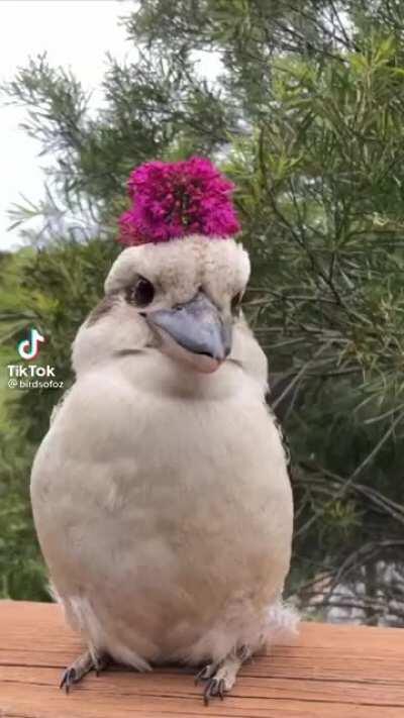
Estimate the camera's range to the spot at pixel column 390, row 104. Roughly is fine.

106 cm

Hey, which is nearer the camera, the spot at pixel column 249, row 550 or the spot at pixel column 335, row 141?

The spot at pixel column 249, row 550

Guess how far the kookaburra is from the lens. Roughly is fine.

77 cm

